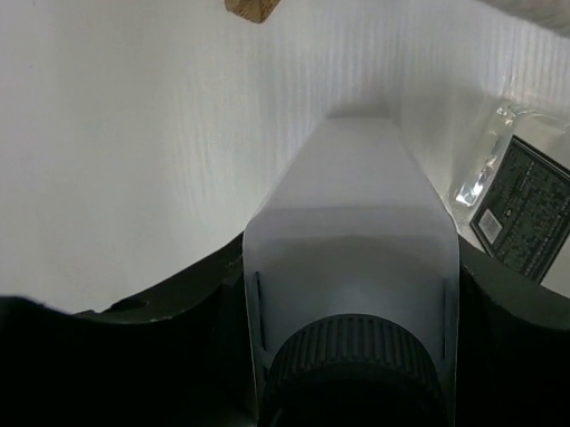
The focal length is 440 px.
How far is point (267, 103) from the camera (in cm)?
24.5
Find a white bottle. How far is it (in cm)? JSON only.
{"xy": [353, 234], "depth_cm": 9.5}
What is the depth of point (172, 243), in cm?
27.2
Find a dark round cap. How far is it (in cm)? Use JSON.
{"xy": [355, 373], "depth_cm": 7.8}
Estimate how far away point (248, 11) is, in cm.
21.7
